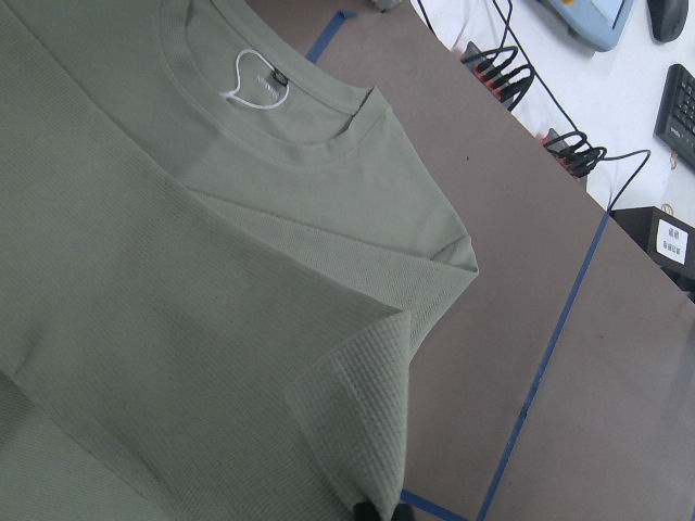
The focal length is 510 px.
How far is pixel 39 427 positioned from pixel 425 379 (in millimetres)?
320

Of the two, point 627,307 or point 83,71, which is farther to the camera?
point 627,307

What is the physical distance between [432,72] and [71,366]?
402 mm

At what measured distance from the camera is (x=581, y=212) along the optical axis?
60.1 cm

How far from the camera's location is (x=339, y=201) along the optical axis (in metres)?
0.446

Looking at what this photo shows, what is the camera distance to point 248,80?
1.329 ft

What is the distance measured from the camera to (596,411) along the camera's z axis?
0.613 meters

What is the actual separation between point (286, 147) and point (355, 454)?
30.6cm

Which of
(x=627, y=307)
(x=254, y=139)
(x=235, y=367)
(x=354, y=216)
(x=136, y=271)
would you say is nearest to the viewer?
(x=235, y=367)

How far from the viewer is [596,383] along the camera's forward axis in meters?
0.614

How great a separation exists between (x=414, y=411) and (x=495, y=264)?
0.177m

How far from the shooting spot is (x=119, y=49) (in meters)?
0.359

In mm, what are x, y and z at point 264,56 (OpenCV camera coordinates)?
(-68, -168, 411)

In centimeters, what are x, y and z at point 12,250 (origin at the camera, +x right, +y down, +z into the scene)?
(-20.3, -0.8, 30.4)

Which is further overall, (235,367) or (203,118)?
(203,118)

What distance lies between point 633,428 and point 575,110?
0.449 m

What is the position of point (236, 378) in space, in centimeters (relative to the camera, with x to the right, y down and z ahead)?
(-5.1, 5.2, 22.9)

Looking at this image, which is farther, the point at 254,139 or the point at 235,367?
the point at 254,139

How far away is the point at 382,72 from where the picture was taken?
0.467 meters

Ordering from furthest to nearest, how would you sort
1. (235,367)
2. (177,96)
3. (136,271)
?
(177,96), (136,271), (235,367)

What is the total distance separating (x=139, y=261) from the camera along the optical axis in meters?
0.306

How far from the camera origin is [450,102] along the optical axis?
0.506 meters

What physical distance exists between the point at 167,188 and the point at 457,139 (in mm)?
300
